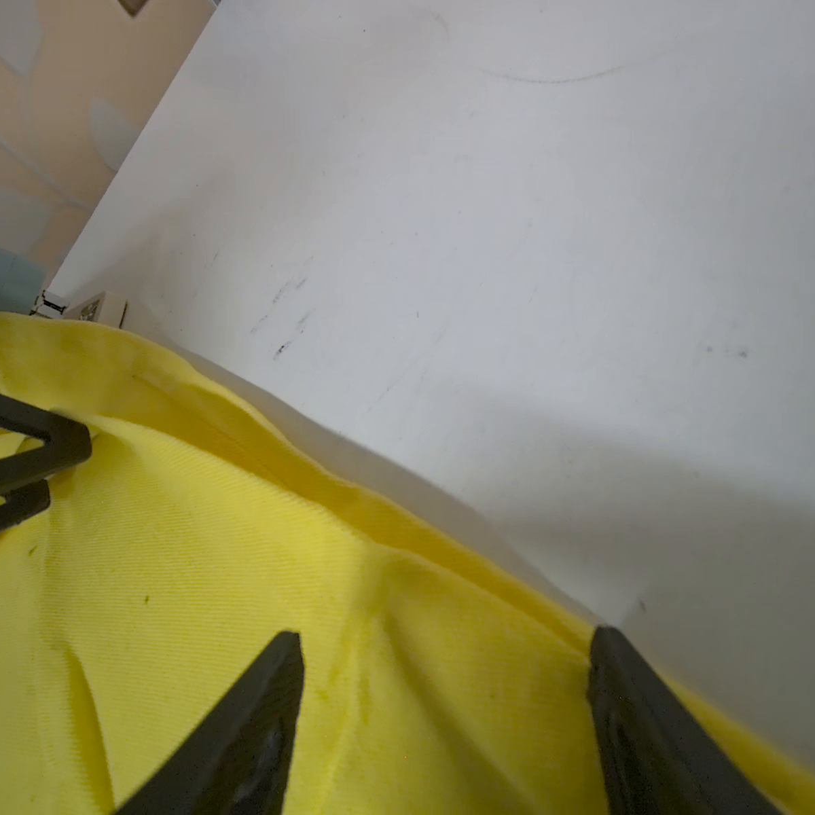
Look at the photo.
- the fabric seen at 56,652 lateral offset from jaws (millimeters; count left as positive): 158
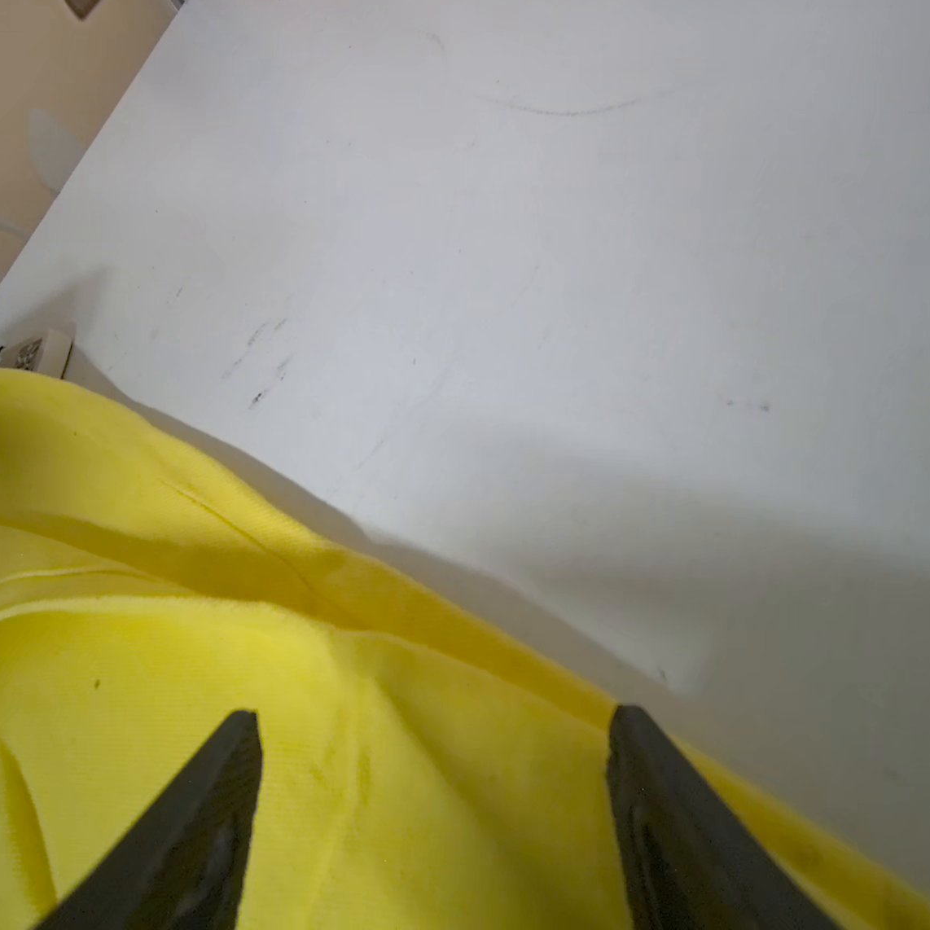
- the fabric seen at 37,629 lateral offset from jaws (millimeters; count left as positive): 143
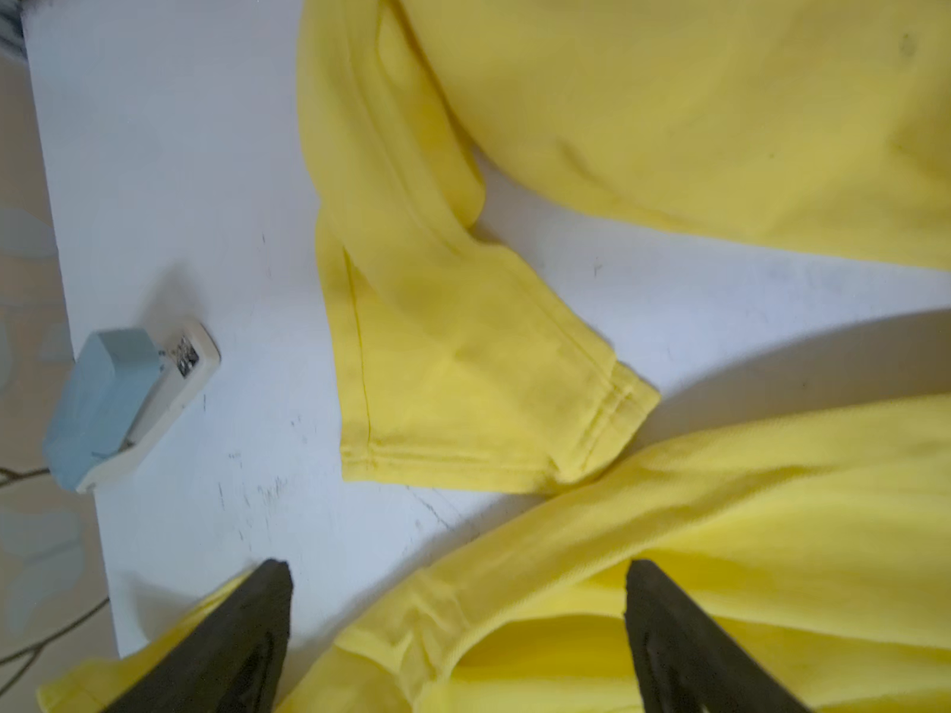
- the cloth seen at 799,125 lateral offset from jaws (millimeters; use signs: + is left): -134
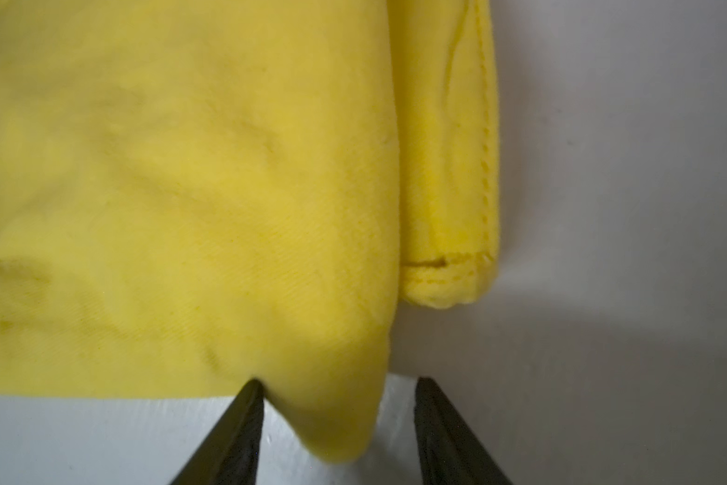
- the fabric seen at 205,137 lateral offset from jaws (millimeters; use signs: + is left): 40
